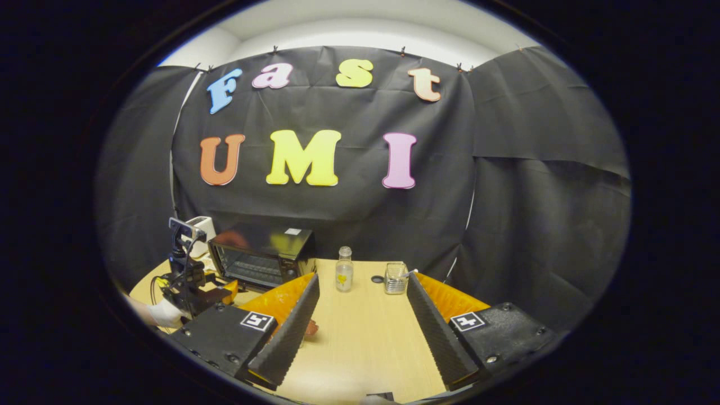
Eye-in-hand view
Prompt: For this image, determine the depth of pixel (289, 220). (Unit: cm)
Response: 85.0

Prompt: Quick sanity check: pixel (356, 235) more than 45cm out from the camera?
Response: Yes.

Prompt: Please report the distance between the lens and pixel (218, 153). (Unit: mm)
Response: 730

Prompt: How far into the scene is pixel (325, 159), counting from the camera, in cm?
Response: 81.9

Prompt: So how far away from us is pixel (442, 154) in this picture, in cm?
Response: 83.6

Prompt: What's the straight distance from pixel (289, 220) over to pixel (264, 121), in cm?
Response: 60.3

